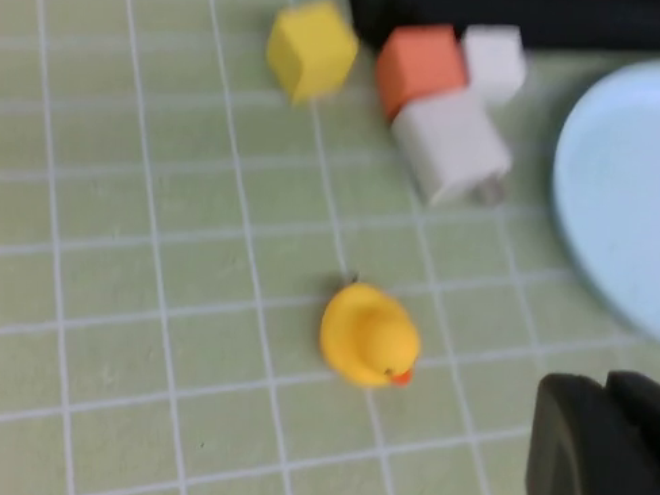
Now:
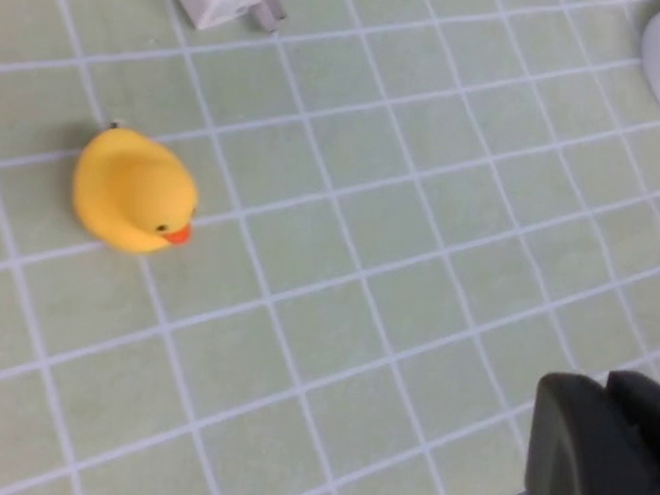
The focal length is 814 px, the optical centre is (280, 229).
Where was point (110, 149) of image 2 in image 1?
[352, 300]
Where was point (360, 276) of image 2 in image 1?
hidden
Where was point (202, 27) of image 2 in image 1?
[433, 202]
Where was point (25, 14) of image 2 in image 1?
[296, 187]
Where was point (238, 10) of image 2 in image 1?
[466, 189]
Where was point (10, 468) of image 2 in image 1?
out of view
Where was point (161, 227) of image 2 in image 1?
[388, 371]
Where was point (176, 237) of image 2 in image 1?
[399, 379]
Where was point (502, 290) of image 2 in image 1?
out of view
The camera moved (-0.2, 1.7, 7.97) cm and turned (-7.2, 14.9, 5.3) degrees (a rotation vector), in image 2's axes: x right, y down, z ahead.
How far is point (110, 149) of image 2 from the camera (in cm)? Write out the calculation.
In image 1: (352, 300)
Lens distortion: small
With the camera's turn undone = (352, 300) rotated by (7.2, -14.9, -5.3) degrees = (140, 200)
Parallax in y = 200 − 149 = 51 px
Pixels from centre = 200 − 229 = -29 px
Depth = (focal length × move down − pixels from centre × move ahead) ÷ parallax = (814 × 1.7 − (-29) × 7.97) ÷ 51 = (1383.8 − (-231.13)) ÷ 51 = 1614.93 ÷ 51 = 31.7 cm
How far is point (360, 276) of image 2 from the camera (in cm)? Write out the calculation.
In image 1: hidden, so can't triangulate
Depth ≈ 36.5 cm
